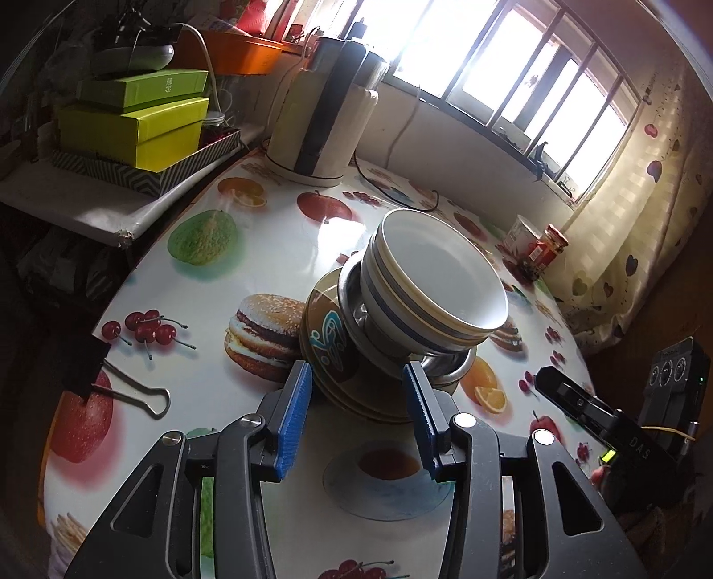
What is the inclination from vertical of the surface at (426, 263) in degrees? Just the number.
71
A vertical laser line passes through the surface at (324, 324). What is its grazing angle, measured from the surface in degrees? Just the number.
77
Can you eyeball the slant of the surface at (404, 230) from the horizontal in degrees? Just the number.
39
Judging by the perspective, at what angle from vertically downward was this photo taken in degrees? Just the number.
49
